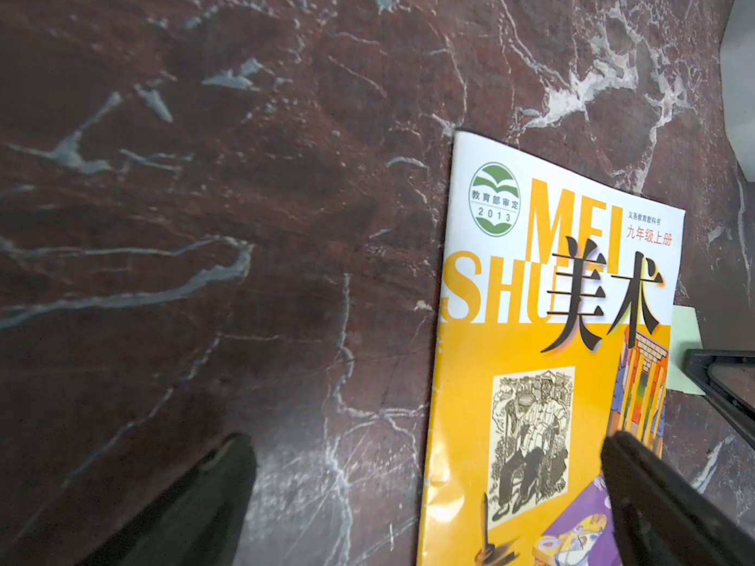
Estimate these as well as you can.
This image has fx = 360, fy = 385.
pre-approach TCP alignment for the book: right 7cm, up 0cm
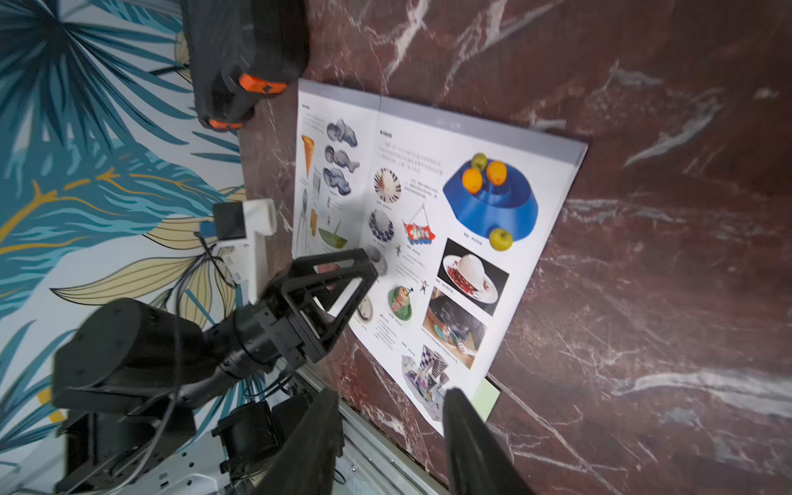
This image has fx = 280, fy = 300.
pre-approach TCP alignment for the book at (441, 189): right 4cm, up 2cm
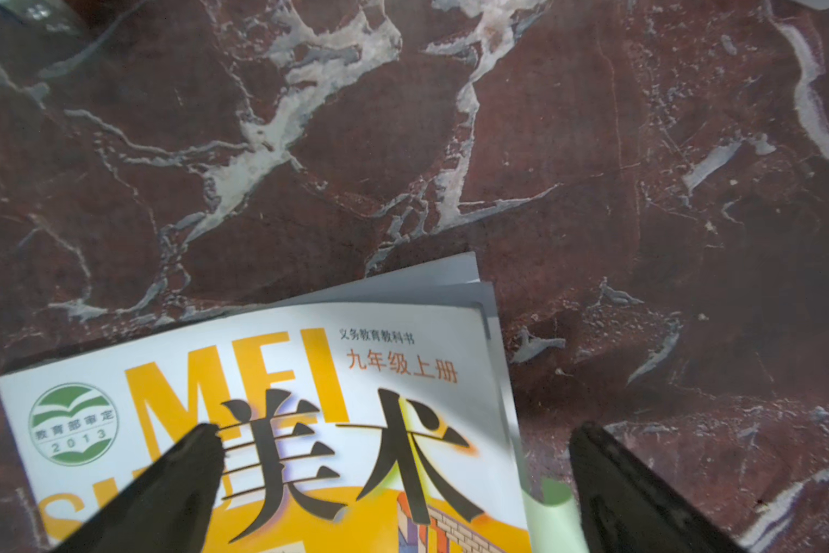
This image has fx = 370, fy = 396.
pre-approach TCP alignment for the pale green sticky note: right 5cm, down 3cm
